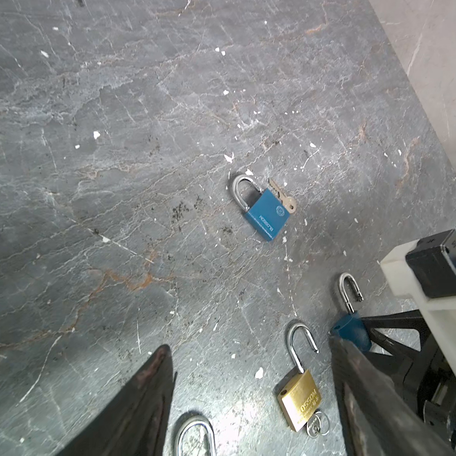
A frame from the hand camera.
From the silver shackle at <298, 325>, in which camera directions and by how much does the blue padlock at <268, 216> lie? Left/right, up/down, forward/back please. Left 1.1 inches, then up 3.7 inches, then forward 0.2 inches.
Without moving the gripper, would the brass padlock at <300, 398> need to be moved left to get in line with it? Yes.
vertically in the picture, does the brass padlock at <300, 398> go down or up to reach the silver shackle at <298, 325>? Up.
